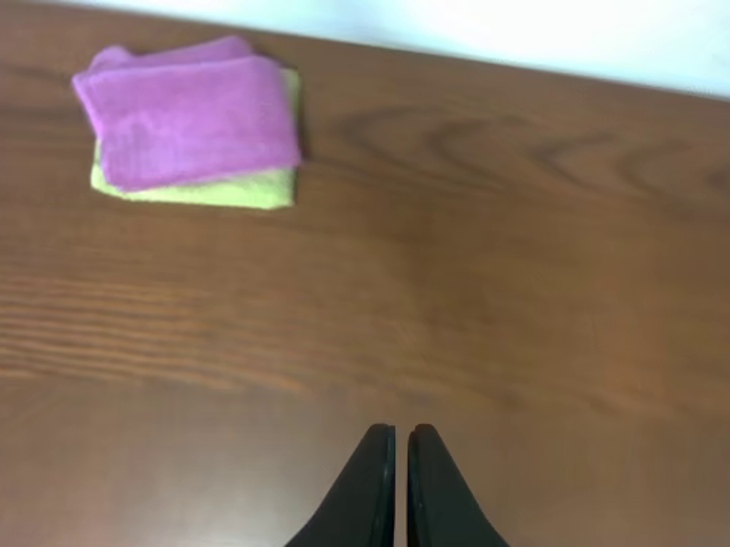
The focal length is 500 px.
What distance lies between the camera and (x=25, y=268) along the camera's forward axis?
43.0cm

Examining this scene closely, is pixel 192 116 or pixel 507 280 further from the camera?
pixel 507 280

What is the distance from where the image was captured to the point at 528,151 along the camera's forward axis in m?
0.494

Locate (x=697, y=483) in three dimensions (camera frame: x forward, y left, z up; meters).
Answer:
(0.421, -0.300, -0.190)

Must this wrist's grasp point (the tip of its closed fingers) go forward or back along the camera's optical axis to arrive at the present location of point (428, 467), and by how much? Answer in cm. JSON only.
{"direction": "back", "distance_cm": 2.1}

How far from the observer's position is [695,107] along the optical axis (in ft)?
1.726

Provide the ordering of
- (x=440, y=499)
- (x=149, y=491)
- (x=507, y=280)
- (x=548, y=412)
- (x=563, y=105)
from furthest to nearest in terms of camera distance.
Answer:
(x=563, y=105), (x=507, y=280), (x=548, y=412), (x=149, y=491), (x=440, y=499)

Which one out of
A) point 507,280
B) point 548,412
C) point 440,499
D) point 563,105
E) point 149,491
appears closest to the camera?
point 440,499

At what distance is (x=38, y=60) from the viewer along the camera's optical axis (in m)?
0.480

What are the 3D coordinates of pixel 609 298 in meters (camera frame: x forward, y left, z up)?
(0.460, -0.236, -0.024)

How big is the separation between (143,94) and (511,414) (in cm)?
40.5

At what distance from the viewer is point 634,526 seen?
40.8cm

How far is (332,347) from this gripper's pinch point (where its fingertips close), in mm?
338

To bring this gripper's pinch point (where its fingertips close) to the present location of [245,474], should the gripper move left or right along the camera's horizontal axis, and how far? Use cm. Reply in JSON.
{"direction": "left", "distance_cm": 10.0}

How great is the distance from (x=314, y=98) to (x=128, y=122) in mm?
171

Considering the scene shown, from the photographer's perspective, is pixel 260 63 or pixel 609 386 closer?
pixel 260 63

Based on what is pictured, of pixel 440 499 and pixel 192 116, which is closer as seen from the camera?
pixel 440 499

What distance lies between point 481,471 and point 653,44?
466 millimetres

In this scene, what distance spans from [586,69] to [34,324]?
59.0 centimetres

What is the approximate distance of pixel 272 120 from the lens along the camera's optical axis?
411mm

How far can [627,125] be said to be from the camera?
1.681 ft

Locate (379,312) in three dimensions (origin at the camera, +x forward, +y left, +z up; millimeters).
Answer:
(441, -14, -34)

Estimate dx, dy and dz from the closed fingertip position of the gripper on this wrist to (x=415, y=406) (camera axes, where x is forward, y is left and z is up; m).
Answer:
(0.327, -0.039, -0.080)

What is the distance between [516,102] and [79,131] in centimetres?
42.3

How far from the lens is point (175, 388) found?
1.355 ft

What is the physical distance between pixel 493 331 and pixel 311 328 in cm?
16.4

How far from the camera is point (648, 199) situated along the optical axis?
0.491 metres
